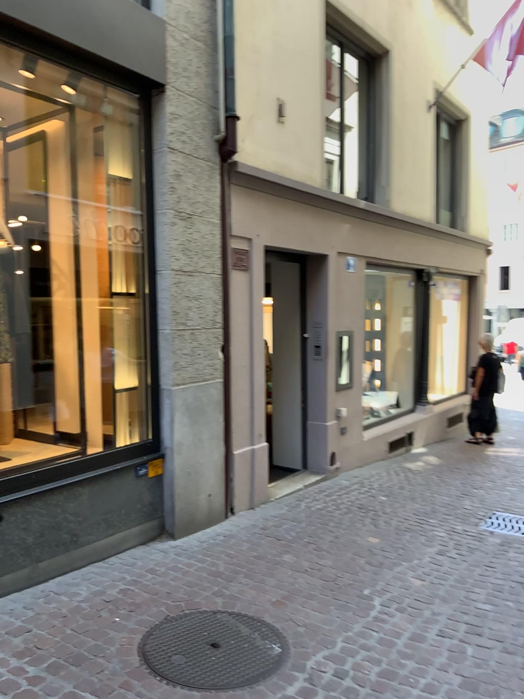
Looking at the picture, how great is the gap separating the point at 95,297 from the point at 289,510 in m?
2.35

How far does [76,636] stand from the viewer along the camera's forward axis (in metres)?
2.84

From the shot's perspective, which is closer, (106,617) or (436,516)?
(106,617)

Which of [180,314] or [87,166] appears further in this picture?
[87,166]

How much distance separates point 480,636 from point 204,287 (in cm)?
287

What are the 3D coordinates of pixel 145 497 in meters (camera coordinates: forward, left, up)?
(4.13, 0.84, -1.06)

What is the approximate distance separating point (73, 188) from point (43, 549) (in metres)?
2.66

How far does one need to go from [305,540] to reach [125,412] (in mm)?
1613

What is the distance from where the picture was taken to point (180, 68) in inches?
165

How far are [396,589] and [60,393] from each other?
2.85 metres

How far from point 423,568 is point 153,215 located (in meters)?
3.01

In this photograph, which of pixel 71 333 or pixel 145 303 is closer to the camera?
pixel 145 303

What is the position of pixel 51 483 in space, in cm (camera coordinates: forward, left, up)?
(348, 125, -81)

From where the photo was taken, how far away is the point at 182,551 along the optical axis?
398 cm

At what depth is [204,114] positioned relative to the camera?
174 inches

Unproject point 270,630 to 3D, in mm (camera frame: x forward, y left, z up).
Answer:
(2969, -36, -1437)

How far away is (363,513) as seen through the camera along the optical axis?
4.90 metres

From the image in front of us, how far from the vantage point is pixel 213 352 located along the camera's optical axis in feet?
14.8

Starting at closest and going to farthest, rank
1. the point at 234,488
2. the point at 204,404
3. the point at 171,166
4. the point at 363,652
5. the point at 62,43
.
the point at 363,652, the point at 62,43, the point at 171,166, the point at 204,404, the point at 234,488

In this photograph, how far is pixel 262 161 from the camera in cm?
490

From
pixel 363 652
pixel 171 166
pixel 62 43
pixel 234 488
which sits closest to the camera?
pixel 363 652

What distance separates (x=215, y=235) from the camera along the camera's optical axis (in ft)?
14.9

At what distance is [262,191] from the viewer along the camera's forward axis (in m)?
4.96
